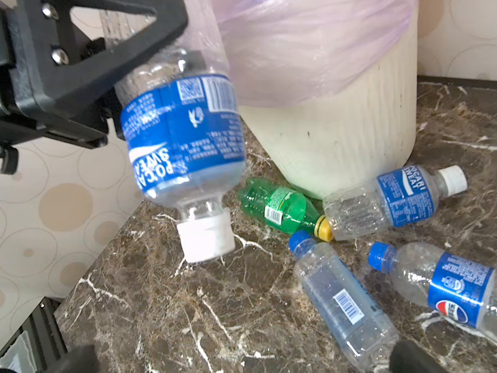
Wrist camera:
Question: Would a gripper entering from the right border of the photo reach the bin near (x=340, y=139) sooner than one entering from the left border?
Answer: Yes.

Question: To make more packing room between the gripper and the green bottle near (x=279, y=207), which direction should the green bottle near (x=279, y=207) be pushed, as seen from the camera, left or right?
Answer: Right.

